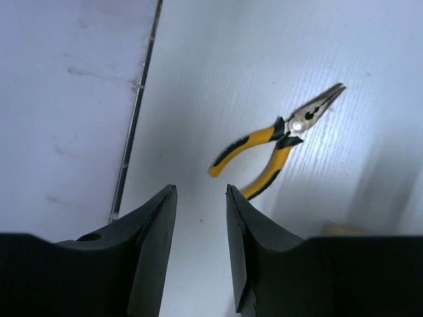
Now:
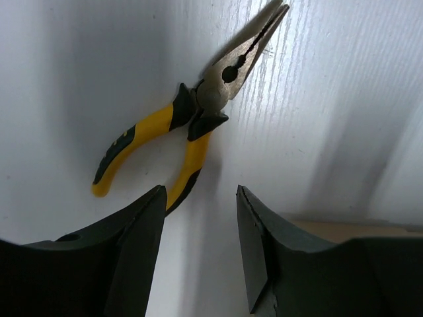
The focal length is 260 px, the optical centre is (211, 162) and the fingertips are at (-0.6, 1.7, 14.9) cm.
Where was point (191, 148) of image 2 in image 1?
[278, 154]
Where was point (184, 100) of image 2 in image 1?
[280, 125]
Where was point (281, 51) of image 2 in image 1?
[339, 110]
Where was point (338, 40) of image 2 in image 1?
[373, 108]
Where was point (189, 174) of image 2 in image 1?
[273, 171]
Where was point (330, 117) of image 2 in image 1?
[367, 153]
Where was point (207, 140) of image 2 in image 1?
[288, 151]
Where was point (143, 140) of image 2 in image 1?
[252, 144]
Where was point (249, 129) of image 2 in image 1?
[314, 152]
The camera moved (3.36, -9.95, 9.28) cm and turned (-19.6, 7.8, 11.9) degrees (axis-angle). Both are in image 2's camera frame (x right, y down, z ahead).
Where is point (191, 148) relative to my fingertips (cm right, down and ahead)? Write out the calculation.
Match in image 1: (278, 154)
Lens distortion: small
With the camera's turn undone = (278, 154) rotated by (19.6, -7.8, -11.9) degrees = (232, 51)
Parallax in y = 51 - 148 = -97 px
Pixels from centre = 51 - 162 = -111 px
Depth = (focal length * move down - pixels from centre * move ahead) / parallax = (260 * (-9.95) - (-111) * 9.28) / (-97) = (-2587 - (-1030.08)) / (-97) = -1556.92 / (-97) = 16.1 cm
Right of the camera = (x - centre x) * depth / focal length = (191 - 211) * 16.1 / 260 = -1.2 cm
Down from the camera = (y - centre y) * depth / focal length = (148 - 162) * 16.1 / 260 = -0.9 cm
Offset = (right, down, depth) - fingertips = (-1.2, -0.9, 16.1) - (-0.6, 1.7, 14.9) = (-0.6, -2.6, 1.2) cm
Between the fingers? no
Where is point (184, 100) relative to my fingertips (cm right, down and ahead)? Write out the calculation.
Match in image 1: (280, 125)
Lens distortion: small
With the camera's turn undone = (280, 125) rotated by (19.6, -7.8, -11.9) degrees = (230, 17)
Parallax in y = 17 - 100 = -83 px
Pixels from centre = 17 - 162 = -145 px
Depth = (focal length * move down - pixels from centre * move ahead) / parallax = (260 * (-9.95) - (-145) * 9.28) / (-83) = (-2587 - (-1345.6)) / (-83) = -1241.4 / (-83) = 15.0 cm
Right of the camera = (x - centre x) * depth / focal length = (184 - 211) * 15.0 / 260 = -1.6 cm
Down from the camera = (y - centre y) * depth / focal length = (100 - 162) * 15.0 / 260 = -3.6 cm
Offset = (right, down, depth) - fingertips = (-1.6, -3.6, 15.0) - (-0.6, 1.7, 14.9) = (-1.0, -5.3, 0.1) cm
Between the fingers? no
